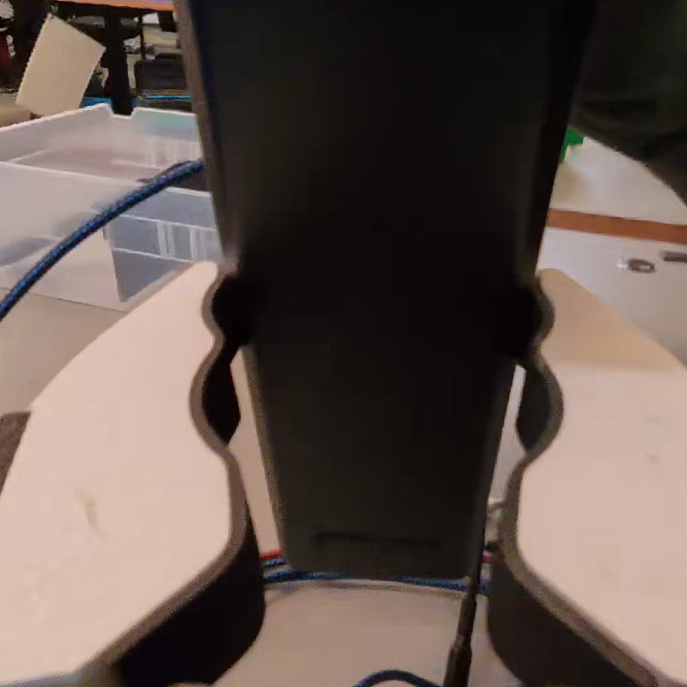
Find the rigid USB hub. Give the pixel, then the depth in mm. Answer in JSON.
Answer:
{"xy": [379, 74], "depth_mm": 87}

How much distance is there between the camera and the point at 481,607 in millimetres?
284

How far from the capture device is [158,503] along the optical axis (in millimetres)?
79

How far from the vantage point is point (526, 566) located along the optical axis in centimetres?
7.1

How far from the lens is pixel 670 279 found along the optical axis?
0.602m

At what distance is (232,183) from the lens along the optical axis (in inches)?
3.98

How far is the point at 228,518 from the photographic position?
7.7cm

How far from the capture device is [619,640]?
6.3 cm

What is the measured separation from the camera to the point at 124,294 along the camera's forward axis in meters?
0.507
